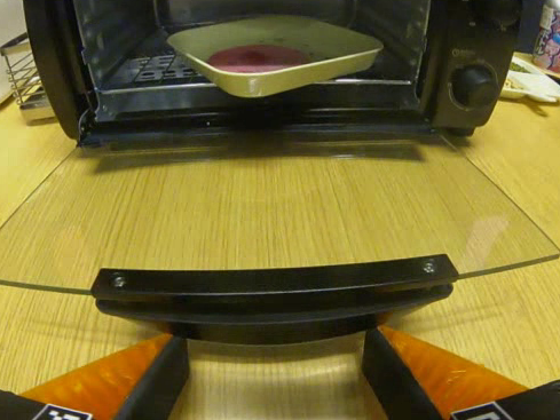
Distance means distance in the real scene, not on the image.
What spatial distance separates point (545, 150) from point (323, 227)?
23.5 centimetres

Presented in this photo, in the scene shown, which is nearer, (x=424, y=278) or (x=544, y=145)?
(x=424, y=278)

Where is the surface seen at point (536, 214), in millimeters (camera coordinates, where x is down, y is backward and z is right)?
(7, -209, 178)

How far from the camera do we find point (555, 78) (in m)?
0.41

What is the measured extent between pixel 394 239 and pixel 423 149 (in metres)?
0.11

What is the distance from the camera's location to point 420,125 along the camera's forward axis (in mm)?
249

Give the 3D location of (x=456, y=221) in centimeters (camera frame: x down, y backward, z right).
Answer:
(1.0, -20.9, 11.0)

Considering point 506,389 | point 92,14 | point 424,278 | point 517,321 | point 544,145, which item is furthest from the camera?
point 544,145

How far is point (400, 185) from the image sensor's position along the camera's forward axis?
0.23 meters

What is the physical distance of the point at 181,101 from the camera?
0.25 m

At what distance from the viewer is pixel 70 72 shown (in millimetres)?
216

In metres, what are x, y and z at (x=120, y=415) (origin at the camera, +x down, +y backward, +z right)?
(0.067, -0.081, -0.044)

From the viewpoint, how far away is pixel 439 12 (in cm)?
18.5

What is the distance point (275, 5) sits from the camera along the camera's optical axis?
394 mm

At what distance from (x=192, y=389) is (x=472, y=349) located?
0.13 metres

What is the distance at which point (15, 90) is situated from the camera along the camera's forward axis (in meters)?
0.30

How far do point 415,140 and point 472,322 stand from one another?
0.573ft

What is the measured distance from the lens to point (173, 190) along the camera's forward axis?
0.23 m

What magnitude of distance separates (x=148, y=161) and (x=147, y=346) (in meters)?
0.17

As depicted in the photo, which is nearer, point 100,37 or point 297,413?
point 297,413

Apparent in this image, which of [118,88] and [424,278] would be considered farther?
[118,88]

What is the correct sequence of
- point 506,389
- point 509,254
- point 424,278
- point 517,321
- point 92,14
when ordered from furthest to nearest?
point 92,14
point 509,254
point 517,321
point 424,278
point 506,389

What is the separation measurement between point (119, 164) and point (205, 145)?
6.8cm
